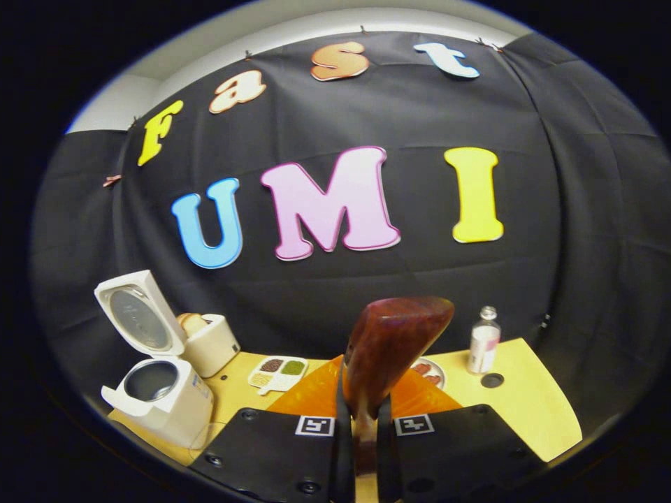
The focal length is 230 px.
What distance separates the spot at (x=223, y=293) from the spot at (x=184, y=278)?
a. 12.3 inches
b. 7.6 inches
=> b
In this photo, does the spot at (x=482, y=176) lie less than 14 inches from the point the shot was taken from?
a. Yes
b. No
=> b
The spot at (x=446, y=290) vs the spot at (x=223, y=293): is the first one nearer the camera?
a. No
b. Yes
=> b
